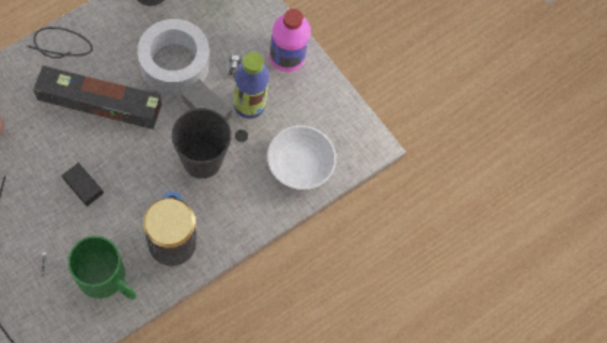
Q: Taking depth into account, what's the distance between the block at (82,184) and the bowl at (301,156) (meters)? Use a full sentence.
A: In the real scene, the block at (82,184) and the bowl at (301,156) are separated by 0.35 m, point to point.
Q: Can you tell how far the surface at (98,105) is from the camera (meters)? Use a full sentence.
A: The camera sees the surface at (98,105) at a depth of 1.34 m.
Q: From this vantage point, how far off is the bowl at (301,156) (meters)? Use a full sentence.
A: The distance from the camera to the bowl at (301,156) is 1.38 m.
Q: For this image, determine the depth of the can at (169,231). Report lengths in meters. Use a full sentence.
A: In this image, the depth of the can at (169,231) is roughly 1.20 m.
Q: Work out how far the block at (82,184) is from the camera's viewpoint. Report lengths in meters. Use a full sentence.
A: The block at (82,184) appears at a camera distance of 1.31 m.
